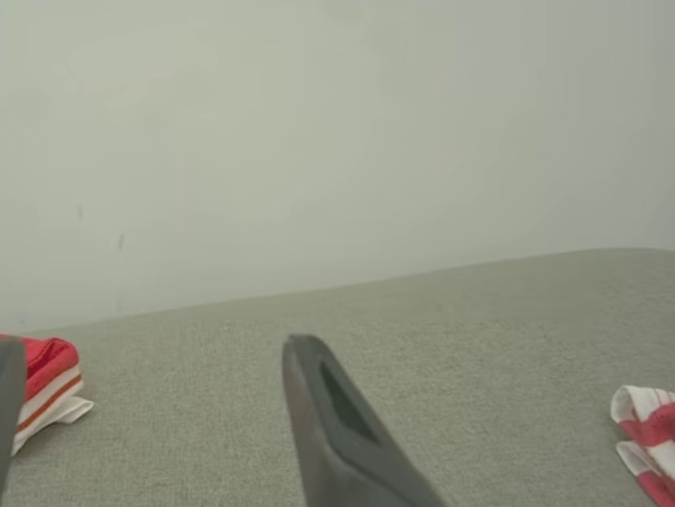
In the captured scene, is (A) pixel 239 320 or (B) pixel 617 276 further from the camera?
(B) pixel 617 276

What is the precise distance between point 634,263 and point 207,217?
1.061ft

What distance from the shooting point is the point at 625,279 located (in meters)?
0.46

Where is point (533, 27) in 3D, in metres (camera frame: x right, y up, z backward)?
(0.151, 0.180, -0.579)

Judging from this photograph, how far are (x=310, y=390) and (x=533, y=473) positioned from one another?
0.22 metres

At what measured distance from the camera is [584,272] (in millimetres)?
475

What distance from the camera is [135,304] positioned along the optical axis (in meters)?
0.60

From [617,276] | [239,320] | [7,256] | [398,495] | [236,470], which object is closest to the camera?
[398,495]

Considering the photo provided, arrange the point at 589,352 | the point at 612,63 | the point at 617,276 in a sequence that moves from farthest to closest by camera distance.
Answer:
the point at 612,63 → the point at 617,276 → the point at 589,352

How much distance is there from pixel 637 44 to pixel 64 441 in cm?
54.5

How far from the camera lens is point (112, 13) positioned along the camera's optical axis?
500 millimetres

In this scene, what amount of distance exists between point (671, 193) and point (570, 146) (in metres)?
0.11

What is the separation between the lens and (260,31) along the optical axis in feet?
1.75

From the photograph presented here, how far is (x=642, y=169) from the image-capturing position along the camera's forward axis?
650 millimetres

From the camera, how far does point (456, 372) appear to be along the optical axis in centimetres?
35.6

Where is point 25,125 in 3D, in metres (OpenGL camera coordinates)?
(-0.261, 0.111, -0.515)

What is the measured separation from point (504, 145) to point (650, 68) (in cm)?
12.7

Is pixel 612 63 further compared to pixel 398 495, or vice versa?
pixel 612 63

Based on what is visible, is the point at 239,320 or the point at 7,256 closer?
the point at 239,320

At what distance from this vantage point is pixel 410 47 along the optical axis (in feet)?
1.85

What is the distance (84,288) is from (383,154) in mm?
298

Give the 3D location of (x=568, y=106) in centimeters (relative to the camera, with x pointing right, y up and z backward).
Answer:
(18.7, 12.2, -61.3)

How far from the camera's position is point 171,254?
588 millimetres
